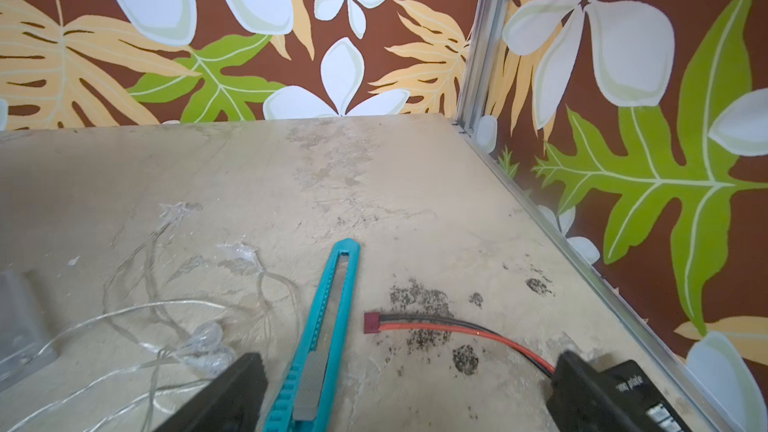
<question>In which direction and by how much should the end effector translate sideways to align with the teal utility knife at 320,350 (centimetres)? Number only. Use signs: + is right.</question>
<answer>-5.8</answer>
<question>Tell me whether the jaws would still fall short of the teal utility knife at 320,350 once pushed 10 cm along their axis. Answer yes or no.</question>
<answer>No</answer>
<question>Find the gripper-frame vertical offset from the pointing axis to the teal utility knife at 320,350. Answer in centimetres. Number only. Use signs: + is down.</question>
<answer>8.1</answer>
